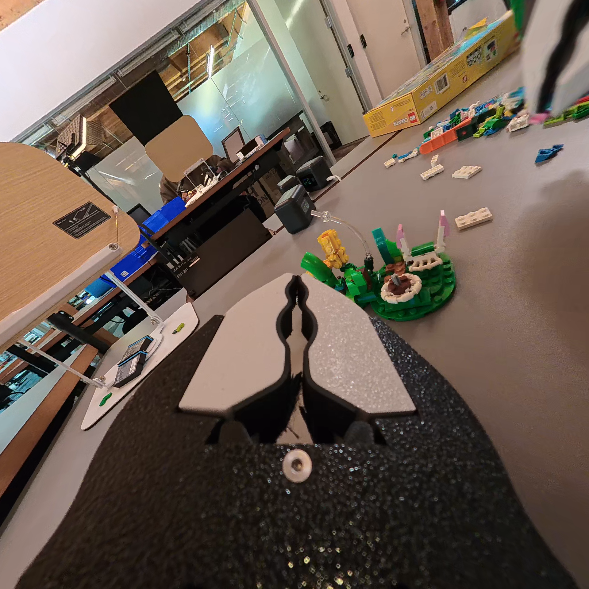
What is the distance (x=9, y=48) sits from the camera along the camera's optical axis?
8.133 feet

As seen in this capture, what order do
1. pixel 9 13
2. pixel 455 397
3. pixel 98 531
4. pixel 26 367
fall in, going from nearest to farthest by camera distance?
pixel 98 531
pixel 455 397
pixel 26 367
pixel 9 13

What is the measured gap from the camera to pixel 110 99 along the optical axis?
2992mm

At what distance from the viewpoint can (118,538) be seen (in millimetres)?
40

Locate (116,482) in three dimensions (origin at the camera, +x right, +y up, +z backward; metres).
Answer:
(-0.036, -0.038, -0.050)

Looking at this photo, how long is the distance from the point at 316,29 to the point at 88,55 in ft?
10.139

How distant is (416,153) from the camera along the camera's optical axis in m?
0.396

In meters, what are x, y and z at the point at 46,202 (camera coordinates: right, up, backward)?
(-0.391, 0.144, -0.389)

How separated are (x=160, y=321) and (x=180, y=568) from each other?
0.516m

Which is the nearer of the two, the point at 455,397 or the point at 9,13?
the point at 455,397

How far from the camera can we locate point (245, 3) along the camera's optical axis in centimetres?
312.0

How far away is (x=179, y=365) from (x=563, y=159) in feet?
1.052

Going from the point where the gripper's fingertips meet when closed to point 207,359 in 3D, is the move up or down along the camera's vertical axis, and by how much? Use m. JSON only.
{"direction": "down", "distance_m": 0.030}

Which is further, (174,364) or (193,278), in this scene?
(193,278)

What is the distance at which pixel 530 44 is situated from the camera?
183mm

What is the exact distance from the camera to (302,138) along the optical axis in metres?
4.470

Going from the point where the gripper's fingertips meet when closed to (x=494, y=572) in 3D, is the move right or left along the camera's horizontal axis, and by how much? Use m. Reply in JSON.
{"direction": "right", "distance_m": 0.030}

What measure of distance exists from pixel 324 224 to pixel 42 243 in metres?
0.429

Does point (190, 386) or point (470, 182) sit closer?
point (190, 386)

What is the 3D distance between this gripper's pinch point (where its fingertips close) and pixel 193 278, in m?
0.536

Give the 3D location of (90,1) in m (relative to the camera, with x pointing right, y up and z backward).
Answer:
(-2.123, 3.051, -2.578)

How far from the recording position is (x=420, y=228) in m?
0.252

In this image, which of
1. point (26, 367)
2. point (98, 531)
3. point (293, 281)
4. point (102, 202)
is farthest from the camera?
point (26, 367)

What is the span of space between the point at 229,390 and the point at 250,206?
177.7cm

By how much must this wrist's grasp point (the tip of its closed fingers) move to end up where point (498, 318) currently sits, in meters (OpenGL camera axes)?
(0.119, -0.023, -0.001)

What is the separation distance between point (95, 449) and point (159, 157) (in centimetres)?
159.3

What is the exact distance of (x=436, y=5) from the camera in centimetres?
253.8
